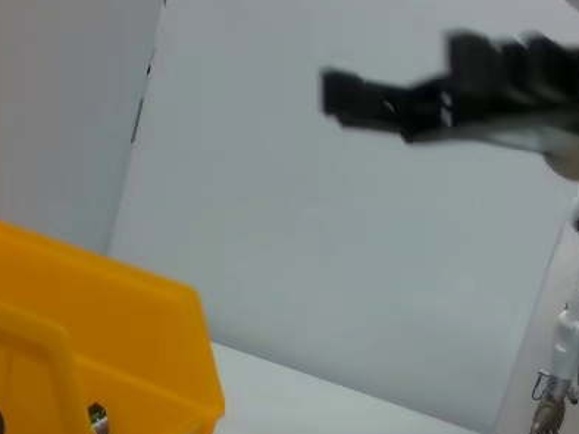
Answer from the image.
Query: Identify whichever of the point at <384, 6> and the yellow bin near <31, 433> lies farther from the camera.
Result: point at <384, 6>
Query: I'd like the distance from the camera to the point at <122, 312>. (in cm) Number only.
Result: 50.0
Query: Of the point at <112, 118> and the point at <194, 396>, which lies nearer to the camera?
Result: point at <194, 396>
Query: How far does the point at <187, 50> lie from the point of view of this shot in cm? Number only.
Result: 84.3
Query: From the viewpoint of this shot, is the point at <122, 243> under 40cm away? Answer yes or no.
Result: No
